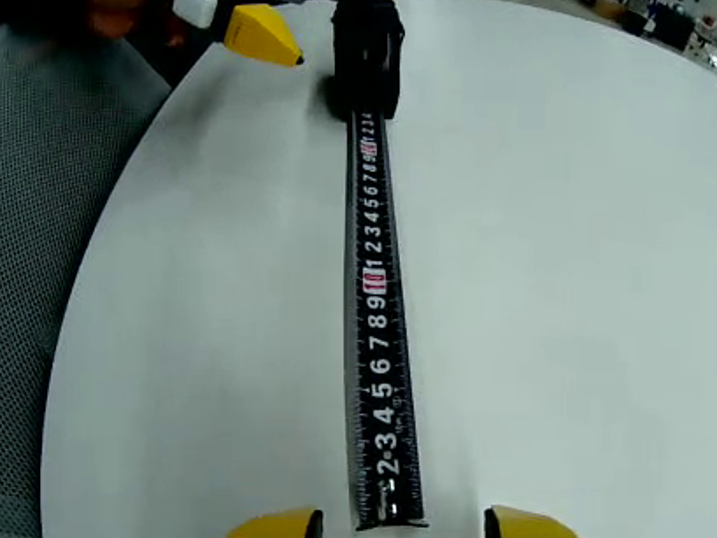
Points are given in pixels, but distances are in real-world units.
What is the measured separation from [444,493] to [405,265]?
0.11m

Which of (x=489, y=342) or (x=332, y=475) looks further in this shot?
(x=489, y=342)

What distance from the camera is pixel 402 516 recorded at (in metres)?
0.11

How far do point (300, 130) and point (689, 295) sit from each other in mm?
283

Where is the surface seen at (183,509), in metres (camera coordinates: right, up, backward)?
(-0.081, -0.100, -0.124)

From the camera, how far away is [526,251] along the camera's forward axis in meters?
0.18

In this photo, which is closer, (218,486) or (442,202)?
(218,486)

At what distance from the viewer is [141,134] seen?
31.5 cm

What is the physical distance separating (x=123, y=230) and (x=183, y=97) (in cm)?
18.1

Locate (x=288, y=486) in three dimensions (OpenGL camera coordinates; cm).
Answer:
(-3.0, -8.6, -12.9)

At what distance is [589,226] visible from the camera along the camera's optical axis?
192mm

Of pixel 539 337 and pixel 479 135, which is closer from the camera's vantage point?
pixel 539 337

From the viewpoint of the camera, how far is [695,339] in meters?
0.15

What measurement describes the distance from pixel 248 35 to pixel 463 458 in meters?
0.22

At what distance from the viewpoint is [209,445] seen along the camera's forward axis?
0.14m

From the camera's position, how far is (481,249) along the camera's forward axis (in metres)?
0.18

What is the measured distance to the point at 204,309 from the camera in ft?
0.59

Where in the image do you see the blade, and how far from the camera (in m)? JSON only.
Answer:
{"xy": [374, 311], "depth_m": 0.157}
